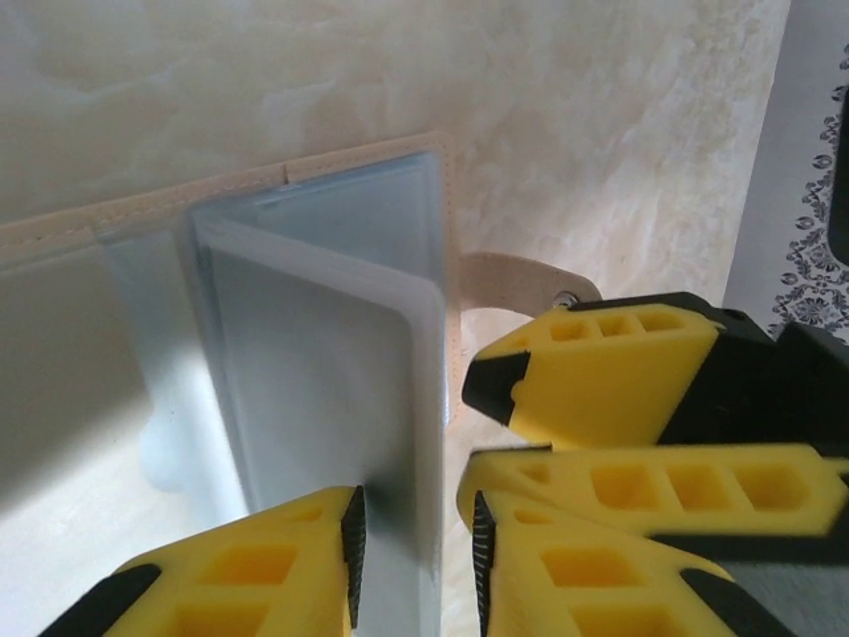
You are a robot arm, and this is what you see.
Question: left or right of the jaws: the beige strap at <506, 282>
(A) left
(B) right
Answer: B

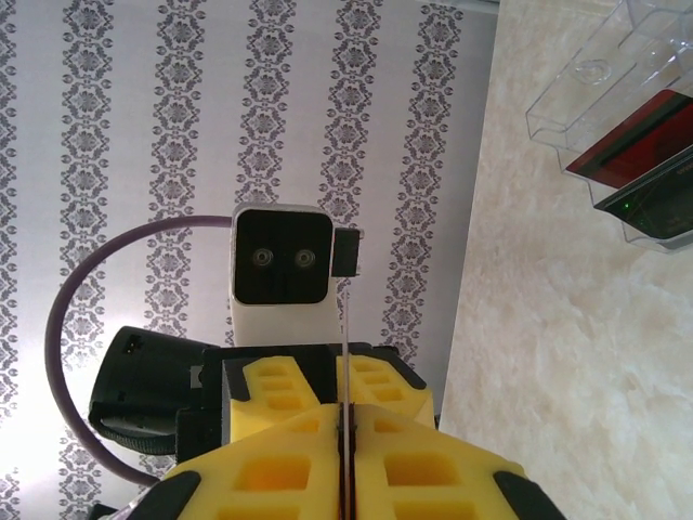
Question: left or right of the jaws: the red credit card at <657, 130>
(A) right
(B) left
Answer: A

